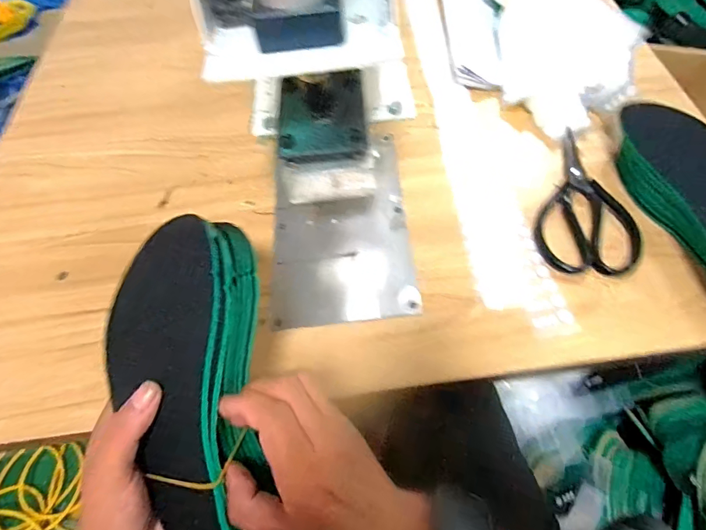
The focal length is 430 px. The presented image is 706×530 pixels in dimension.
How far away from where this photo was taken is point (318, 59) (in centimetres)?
28.7

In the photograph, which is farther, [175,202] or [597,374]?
[597,374]

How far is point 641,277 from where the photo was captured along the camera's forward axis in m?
0.394

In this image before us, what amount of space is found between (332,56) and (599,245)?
0.313 m

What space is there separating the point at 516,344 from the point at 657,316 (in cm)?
12.8

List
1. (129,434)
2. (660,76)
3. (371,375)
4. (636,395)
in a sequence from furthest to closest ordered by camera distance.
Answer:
(636,395) > (660,76) > (371,375) > (129,434)

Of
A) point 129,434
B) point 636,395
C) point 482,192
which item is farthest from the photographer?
point 636,395

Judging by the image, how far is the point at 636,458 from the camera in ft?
2.685

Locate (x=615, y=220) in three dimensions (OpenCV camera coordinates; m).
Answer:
(0.267, -0.045, 0.418)

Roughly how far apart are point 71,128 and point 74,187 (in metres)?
0.118

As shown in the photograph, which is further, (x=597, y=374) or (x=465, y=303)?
(x=597, y=374)

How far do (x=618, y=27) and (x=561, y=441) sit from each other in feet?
2.571

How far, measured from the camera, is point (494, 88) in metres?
0.529

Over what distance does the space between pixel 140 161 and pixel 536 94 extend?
1.671ft

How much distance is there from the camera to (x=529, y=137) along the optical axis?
0.494 metres

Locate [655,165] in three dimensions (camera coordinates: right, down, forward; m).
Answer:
(0.318, -0.104, 0.427)

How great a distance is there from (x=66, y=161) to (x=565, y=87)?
2.079 feet

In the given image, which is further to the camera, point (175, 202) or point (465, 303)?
point (175, 202)

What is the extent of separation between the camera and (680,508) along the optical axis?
722 mm

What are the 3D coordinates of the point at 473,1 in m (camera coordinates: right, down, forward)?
(0.184, -0.400, 0.620)

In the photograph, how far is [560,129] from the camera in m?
0.489

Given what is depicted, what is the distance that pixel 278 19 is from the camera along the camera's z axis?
0.276 m

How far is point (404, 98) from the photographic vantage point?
0.548 m
